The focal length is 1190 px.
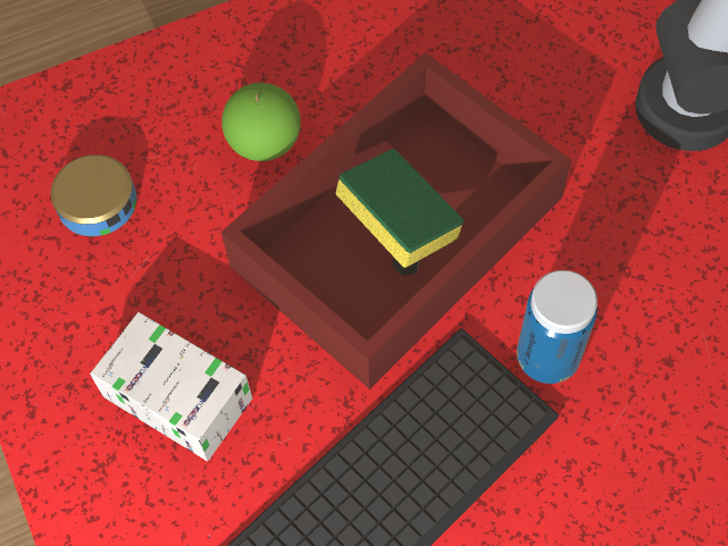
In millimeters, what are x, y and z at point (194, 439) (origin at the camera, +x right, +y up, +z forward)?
(-155, -153, 1097)

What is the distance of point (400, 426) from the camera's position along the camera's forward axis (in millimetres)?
1139

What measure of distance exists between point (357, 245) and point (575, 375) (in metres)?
0.261

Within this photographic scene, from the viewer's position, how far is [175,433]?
3.678 ft

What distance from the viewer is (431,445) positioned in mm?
1132

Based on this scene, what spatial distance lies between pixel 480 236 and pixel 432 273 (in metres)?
0.085

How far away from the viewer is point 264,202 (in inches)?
46.77

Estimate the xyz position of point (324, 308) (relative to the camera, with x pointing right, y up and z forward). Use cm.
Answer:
(-3.8, -3.3, 113.3)

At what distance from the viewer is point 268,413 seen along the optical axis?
1.166 meters

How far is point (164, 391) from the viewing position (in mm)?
1112

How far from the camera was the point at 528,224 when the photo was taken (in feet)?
4.050

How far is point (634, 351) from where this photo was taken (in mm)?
1187

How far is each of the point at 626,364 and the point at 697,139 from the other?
268 mm

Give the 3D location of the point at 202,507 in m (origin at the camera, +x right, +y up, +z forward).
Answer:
(-0.152, -0.221, 1.124)

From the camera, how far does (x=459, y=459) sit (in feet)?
3.685
